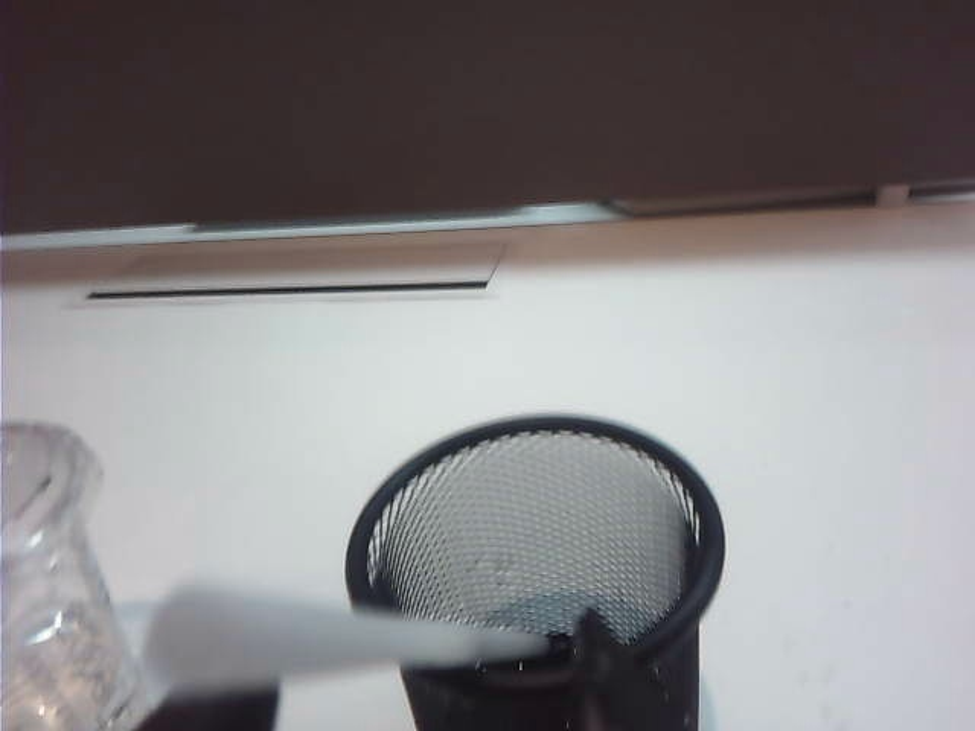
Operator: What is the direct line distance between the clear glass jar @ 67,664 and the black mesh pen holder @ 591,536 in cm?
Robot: ~16 centimeters
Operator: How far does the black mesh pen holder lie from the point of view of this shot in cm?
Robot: ~21 centimeters
